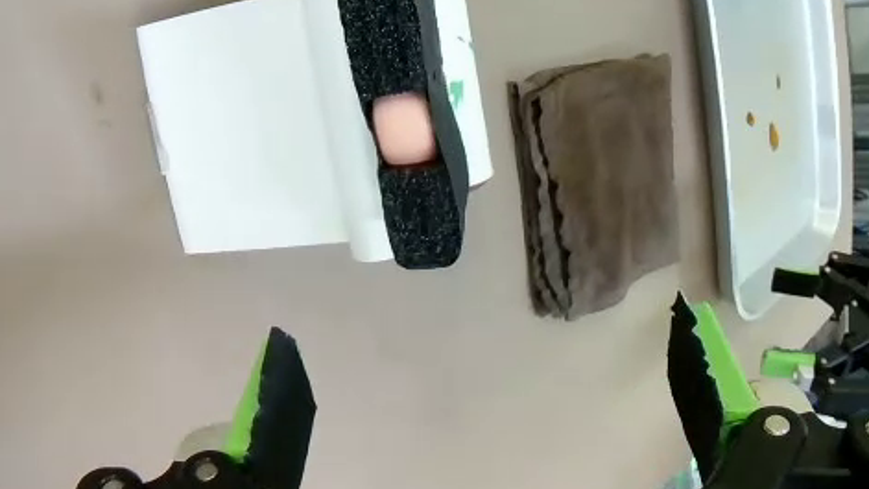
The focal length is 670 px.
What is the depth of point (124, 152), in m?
0.260
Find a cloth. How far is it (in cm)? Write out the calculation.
Pixel: (595, 131)
Edges: (587, 65), (612, 305)
Size in the image = sqrt((612 - 587)^2 + (305 - 65)^2) = 241 px
True size ≈ 17.2 cm
Depth = focal length * true size / size in the image = 670 * 17.2 / 241 = 47.8 cm
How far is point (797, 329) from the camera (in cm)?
76.3
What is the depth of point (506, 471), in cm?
42.4
